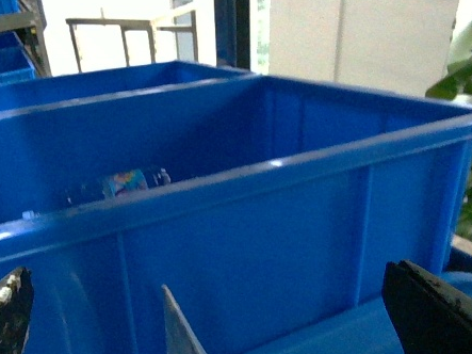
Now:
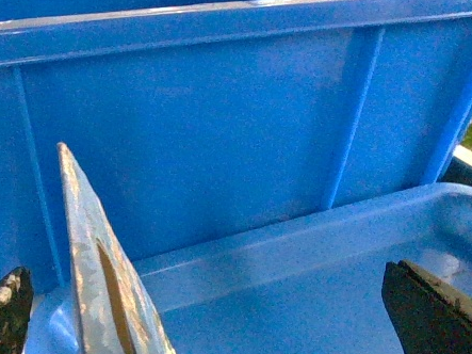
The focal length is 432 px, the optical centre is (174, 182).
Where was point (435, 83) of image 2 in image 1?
[421, 196]
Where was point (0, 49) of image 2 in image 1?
[110, 221]
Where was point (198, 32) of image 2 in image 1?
[242, 191]
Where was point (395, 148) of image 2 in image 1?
[401, 249]
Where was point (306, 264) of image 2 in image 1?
out of view
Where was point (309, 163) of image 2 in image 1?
[334, 272]
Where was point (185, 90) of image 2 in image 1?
[235, 230]
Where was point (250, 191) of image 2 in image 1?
[290, 300]
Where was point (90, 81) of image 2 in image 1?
[168, 235]
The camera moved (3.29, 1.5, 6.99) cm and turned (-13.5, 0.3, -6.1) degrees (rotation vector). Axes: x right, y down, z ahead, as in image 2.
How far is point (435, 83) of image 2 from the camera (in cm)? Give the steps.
Same point in image 1: (421, 196)
Lens distortion: small
With the camera's turn undone = (421, 196) rotated by (13.5, -0.3, 6.1) degrees = (424, 120)
Parallax in y = 120 − 83 = 37 px
Pixels from centre = 120 − 182 = -62 px
Depth = (focal length × move down − pixels from centre × move ahead) / parallax = (432 × 1.5 − (-62) × 6.99) / 37 = (648 − (-433.38)) / 37 = 1081.38 / 37 = 29.2 cm
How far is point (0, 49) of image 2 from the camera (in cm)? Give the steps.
Same point in image 1: (110, 221)
Lens distortion: small
With the camera's turn undone = (110, 221) rotated by (13.5, -0.3, 6.1) degrees = (109, 112)
Parallax in x = 109 − 0 = 109 px
Pixels from centre = 109 − 174 = -65 px
Depth = (focal length × move right − pixels from centre × move ahead) / parallax = (432 × 3.29 − (-65) × 6.99) / 109 = (1421.28 − (-454.35)) / 109 = 1875.63 / 109 = 17.2 cm
